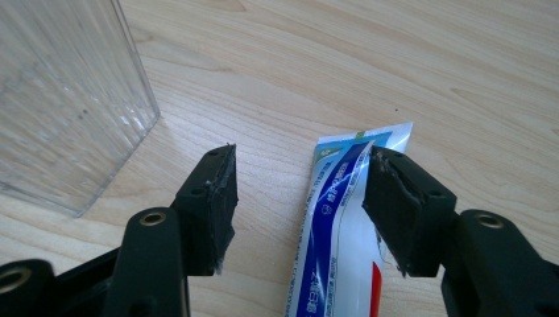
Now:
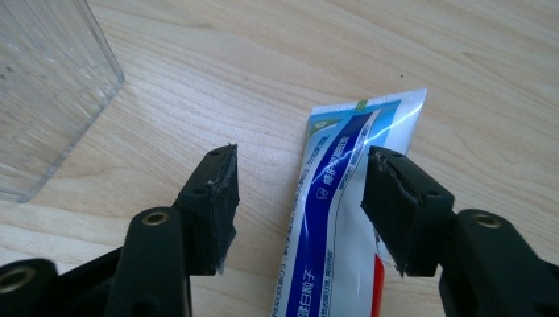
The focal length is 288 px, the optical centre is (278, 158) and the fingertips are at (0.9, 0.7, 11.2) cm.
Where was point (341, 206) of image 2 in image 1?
[343, 220]
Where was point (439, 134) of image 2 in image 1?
[431, 160]
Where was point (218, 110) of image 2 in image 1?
[238, 140]
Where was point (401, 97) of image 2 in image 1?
[392, 129]
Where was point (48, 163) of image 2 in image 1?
[98, 184]
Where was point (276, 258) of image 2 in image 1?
[288, 267]
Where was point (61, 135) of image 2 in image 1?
[109, 161]
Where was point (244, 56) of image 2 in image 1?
[260, 94]
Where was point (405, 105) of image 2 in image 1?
[395, 136]
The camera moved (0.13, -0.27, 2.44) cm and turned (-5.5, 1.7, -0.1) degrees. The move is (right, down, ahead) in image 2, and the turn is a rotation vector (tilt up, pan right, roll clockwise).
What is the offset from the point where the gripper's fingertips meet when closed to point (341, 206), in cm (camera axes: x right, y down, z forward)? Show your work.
Same point in image 1: (343, 220)
Lens distortion: small
With the camera's turn undone = (343, 220) rotated by (5.5, -1.7, 0.1) degrees = (333, 191)
Disparity in y = 191 - 206 = -15 px
Pixels from centre = 191 - 158 = 33 px
Depth = (focal length * move down - pixels from centre * move ahead) / disparity = (288 * (-0.27) - 33 * 2.44) / (-15) = (-77.76 - 80.52) / (-15) = -158.28 / (-15) = 10.6 cm
Right of the camera = (x - centre x) * depth / focal length = (341 - 278) * 10.6 / 288 = 2.3 cm
Down from the camera = (y - centre y) * depth / focal length = (206 - 158) * 10.6 / 288 = 1.8 cm
Offset = (right, down, depth) - fingertips = (2.3, 1.8, 10.6) - (0.9, 0.7, 11.2) = (1.4, 1.1, -0.6) cm
If I closed now, would that point be between the fingertips? yes
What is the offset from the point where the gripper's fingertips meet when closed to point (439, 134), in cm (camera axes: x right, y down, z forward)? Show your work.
Same point in image 1: (431, 160)
Lens distortion: small
With the camera's turn undone = (431, 160) rotated by (5.5, -1.7, 0.1) degrees = (421, 133)
Disparity in x = 421 - 439 = -18 px
Pixels from centre = 421 - 278 = 143 px
Depth = (focal length * move right - pixels from centre * move ahead) / disparity = (288 * 0.13 - 143 * 2.44) / (-18) = (37.44 - 348.92) / (-18) = -311.48 / (-18) = 17.3 cm
Right of the camera = (x - centre x) * depth / focal length = (439 - 278) * 17.3 / 288 = 9.7 cm
Down from the camera = (y - centre y) * depth / focal length = (134 - 158) * 17.3 / 288 = -1.4 cm
Offset = (right, down, depth) - fingertips = (9.7, -1.4, 17.3) - (0.9, 0.7, 11.2) = (8.8, -2.1, 6.1) cm
If I closed now, would that point be between the fingertips? no
